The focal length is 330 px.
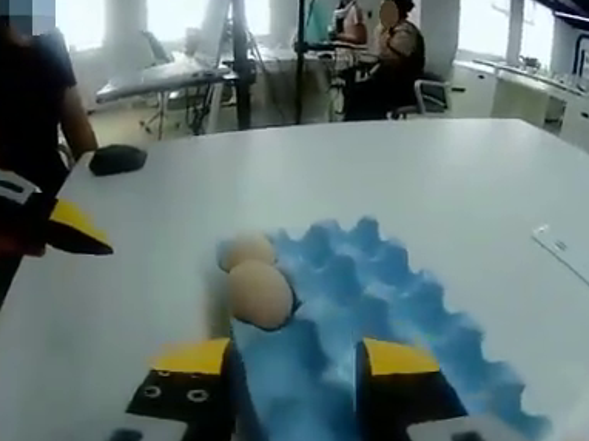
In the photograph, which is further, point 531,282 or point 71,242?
point 531,282

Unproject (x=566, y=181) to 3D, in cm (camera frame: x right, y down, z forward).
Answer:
(51.5, -6.0, 45.1)

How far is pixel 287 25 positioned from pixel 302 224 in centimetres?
449.6

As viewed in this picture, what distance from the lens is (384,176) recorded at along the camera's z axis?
1.454 ft

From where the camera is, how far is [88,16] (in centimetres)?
298.4

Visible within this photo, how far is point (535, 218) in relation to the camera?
35.0 centimetres

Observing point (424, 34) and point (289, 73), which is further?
point (424, 34)

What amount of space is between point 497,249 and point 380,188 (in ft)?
0.563

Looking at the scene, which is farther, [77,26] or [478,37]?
[478,37]

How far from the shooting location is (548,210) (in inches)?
14.45

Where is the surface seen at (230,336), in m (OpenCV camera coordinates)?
(-0.045, 0.084, 0.218)

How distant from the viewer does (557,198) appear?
397 millimetres

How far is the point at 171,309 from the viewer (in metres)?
0.238

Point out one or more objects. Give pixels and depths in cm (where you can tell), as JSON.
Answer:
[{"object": "person", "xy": [14, 73]}, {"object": "egg tray", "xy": [393, 312], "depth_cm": 19.8}]

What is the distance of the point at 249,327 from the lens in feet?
0.609

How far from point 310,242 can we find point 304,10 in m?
1.741

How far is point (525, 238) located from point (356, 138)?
35.9 centimetres

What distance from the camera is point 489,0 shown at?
398.2 cm
